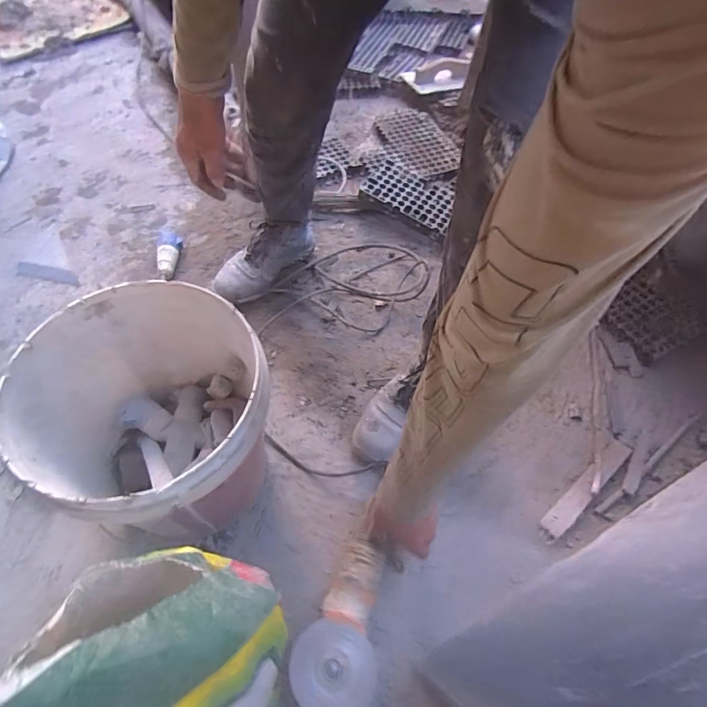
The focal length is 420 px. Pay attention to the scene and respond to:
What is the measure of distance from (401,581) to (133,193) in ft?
3.913

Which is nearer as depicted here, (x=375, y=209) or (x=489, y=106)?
(x=489, y=106)

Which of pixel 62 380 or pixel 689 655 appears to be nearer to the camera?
pixel 689 655

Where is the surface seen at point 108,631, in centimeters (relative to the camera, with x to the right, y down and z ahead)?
(-17.8, 20.1, 27.8)

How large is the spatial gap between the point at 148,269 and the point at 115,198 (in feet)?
1.065

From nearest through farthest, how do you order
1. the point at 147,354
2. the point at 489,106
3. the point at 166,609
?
the point at 166,609
the point at 489,106
the point at 147,354

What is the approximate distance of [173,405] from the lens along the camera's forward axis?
0.733 meters

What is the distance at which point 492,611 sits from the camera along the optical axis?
63.1 cm

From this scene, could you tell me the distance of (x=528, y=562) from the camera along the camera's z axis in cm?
69.0

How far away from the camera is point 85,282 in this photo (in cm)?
96.3

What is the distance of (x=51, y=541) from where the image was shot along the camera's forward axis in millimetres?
634

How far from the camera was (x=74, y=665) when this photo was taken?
0.830 ft

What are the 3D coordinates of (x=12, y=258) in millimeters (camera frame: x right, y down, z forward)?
(-866, -241, 977)

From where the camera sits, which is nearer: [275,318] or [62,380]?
[62,380]

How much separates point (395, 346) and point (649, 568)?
1.794ft

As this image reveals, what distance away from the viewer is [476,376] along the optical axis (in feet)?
1.033

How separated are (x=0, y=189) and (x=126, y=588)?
51.48 inches

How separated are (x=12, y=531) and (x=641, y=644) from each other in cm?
86.3

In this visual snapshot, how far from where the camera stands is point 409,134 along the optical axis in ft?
4.570

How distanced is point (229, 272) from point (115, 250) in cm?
35.7

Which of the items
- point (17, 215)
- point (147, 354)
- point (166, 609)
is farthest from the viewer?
point (17, 215)

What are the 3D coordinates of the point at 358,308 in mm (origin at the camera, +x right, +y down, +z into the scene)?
(3, -104, 979)

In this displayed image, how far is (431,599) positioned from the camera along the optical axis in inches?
25.50
